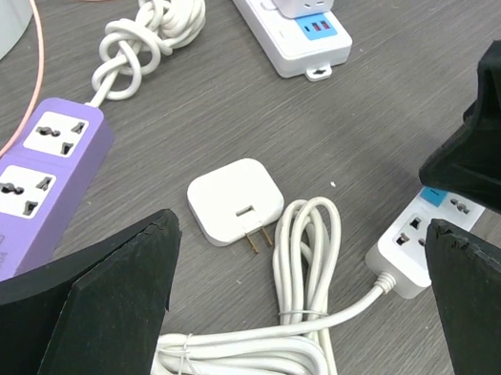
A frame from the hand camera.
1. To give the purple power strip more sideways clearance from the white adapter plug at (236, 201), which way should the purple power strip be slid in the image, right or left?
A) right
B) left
B
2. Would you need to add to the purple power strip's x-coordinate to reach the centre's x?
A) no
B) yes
B
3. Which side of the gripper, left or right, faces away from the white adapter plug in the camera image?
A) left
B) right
B
